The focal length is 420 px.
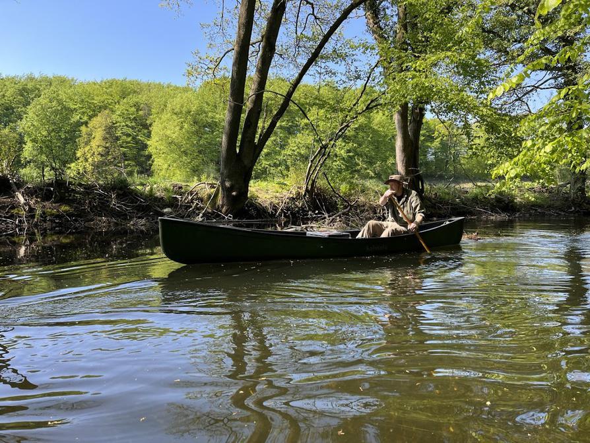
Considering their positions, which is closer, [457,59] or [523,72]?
[523,72]

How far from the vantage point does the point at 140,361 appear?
2869mm

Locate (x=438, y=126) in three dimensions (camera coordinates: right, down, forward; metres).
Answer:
(5.57, -3.69, 16.47)

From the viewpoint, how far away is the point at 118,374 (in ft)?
8.73

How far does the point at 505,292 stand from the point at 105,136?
3612 cm

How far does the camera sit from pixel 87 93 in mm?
41875

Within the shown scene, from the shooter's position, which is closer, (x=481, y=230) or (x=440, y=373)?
(x=440, y=373)

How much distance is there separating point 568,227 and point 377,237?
363 inches

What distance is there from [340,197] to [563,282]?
424 inches

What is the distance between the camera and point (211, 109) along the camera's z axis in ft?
112

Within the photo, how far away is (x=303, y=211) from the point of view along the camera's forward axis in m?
15.4

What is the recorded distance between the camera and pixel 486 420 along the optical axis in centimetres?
205

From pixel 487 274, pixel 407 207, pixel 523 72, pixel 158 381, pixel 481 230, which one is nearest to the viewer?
pixel 158 381

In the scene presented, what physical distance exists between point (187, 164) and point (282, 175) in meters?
10.9

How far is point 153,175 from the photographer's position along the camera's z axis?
3575 centimetres

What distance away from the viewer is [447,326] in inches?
140

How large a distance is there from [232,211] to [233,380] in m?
8.99

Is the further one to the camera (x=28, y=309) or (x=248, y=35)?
(x=248, y=35)

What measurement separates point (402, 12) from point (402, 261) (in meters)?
9.41

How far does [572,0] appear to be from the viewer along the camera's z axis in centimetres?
374

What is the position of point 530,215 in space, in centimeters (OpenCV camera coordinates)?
(1096, -28, 1978)

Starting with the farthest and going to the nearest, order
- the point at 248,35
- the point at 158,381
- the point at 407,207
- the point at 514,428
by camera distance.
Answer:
the point at 248,35 > the point at 407,207 > the point at 158,381 > the point at 514,428

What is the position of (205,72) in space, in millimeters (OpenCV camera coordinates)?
(-2734, -4559, 12977)
